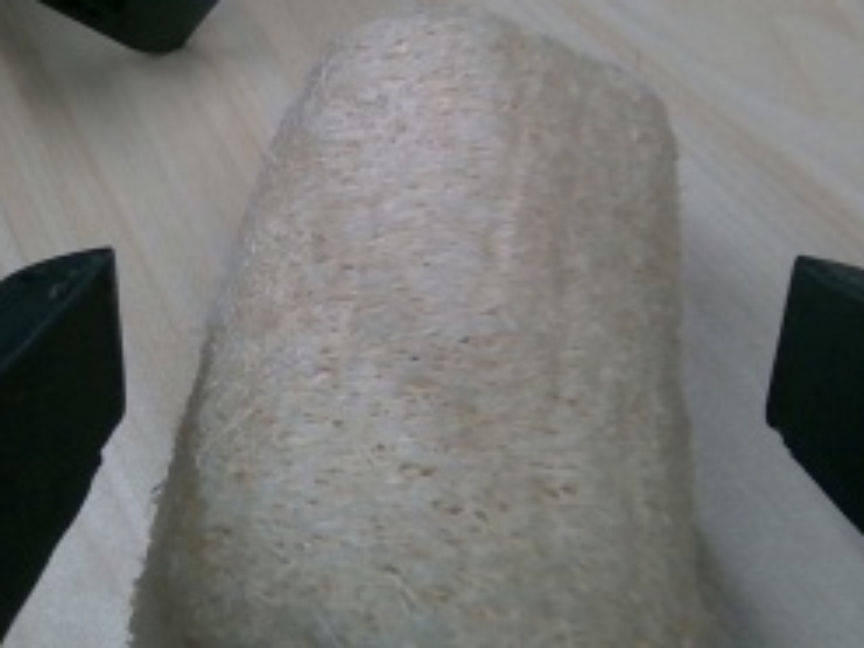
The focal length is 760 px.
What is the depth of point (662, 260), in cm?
9.2
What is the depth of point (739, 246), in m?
0.141
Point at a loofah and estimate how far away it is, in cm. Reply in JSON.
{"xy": [425, 495], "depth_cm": 6.9}
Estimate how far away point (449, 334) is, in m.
0.076
